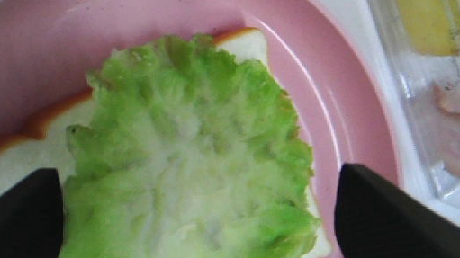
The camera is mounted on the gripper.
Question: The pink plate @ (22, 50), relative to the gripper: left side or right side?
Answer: Left

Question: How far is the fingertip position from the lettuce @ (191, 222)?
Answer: Approximately 50 mm

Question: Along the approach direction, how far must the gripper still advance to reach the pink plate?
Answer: Approximately 50 mm

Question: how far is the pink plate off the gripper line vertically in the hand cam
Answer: Up by 27 mm

